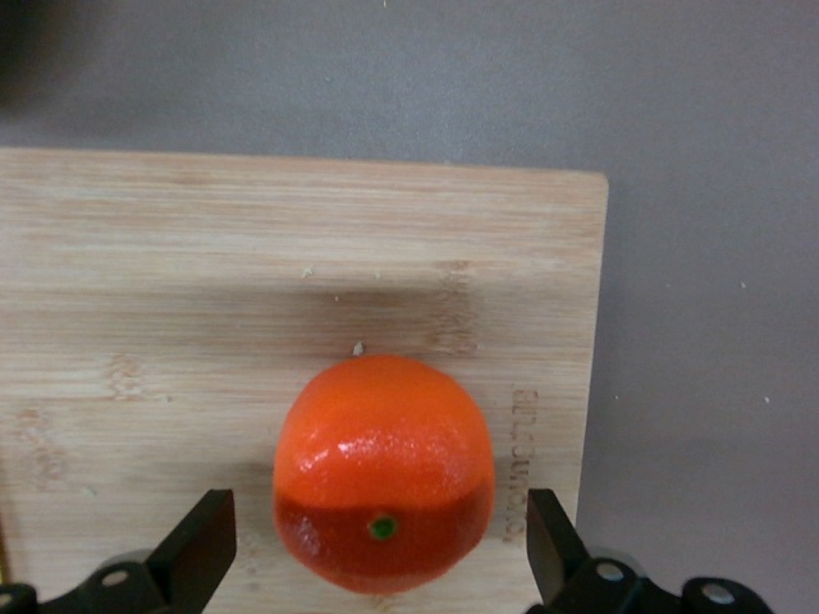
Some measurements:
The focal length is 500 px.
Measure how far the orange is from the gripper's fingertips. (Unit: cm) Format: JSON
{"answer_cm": 3.5}
